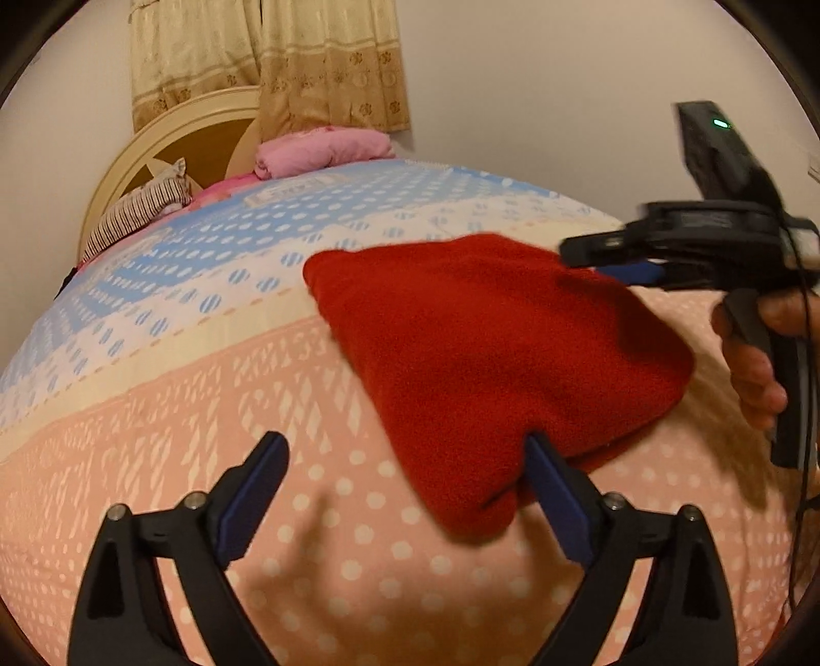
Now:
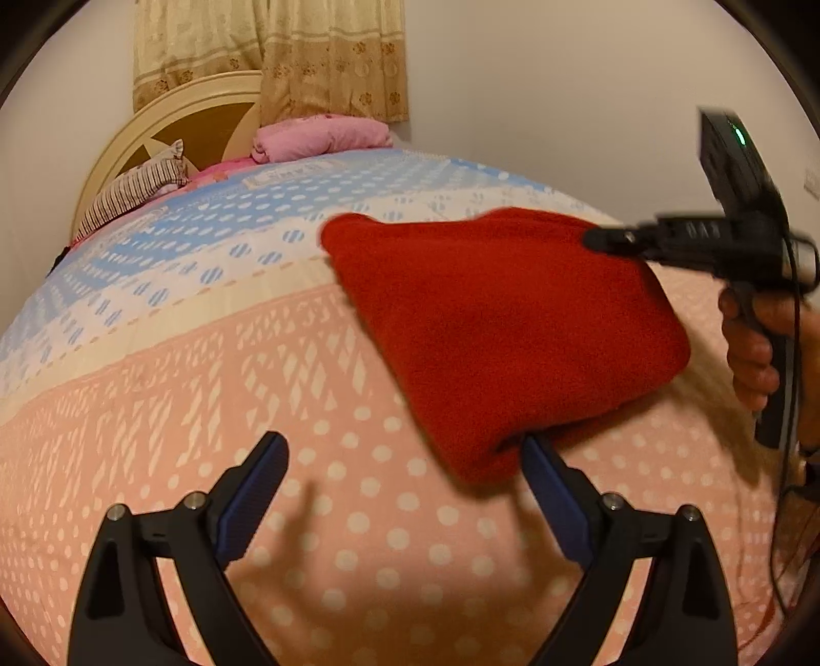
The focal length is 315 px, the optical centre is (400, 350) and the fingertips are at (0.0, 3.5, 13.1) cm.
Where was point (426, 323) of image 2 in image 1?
[413, 359]
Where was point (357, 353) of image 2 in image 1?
[353, 391]
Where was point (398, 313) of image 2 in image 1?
[388, 348]
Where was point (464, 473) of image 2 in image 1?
[454, 529]
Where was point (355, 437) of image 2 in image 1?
[350, 483]
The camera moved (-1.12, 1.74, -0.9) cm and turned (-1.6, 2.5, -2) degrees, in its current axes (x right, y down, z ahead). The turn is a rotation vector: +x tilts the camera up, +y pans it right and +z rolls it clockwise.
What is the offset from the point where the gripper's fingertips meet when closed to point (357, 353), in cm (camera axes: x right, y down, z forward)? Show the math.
Same point in image 1: (353, 391)
Lens distortion: small
Without the rotation = (353, 391) rotated by (1.6, -2.5, 2) degrees = (338, 380)
Disparity in y = 380 - 353 = 27 px
Pixels from centre = 380 - 350 = 30 px
Depth = (focal length * move down - pixels from centre * move ahead) / disparity = (315 * 1.74 - 30 * (-0.9)) / 27 = (548.1 - (-27)) / 27 = 575.1 / 27 = 21.3 cm
Right of the camera = (x - centre x) * depth / focal length = (357 - 400) * 21.3 / 315 = -2.9 cm
Down from the camera = (y - centre y) * depth / focal length = (353 - 350) * 21.3 / 315 = 0.2 cm
From the fingertips = (right, down, depth) - fingertips = (-2.9, 0.2, 21.3) - (0.0, 3.5, 13.1) = (-2.9, -3.3, 8.2) cm
Between the fingers? no
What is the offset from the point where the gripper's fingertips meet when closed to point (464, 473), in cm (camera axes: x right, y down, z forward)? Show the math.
Same point in image 1: (454, 529)
Lens distortion: too large to triangulate
Estimated depth: about 12.2 cm
Right of the camera: about 2.7 cm
Down from the camera: about 5.1 cm
From the fingertips = (right, down, depth) - fingertips = (2.7, 5.1, 12.2) - (0.0, 3.5, 13.1) = (2.7, 1.6, -0.9) cm
Between the fingers? maybe
